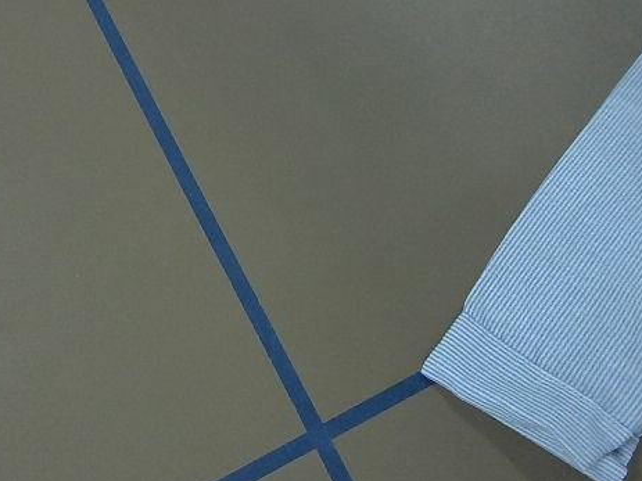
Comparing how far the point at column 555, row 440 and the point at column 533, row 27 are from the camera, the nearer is the point at column 555, row 440.
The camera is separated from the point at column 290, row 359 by 379 millimetres.
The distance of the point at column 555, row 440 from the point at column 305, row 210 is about 192 millimetres.
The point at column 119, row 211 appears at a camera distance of 402 millimetres.
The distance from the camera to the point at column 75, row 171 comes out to 409 millimetres.
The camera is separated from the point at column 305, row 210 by 402 millimetres.
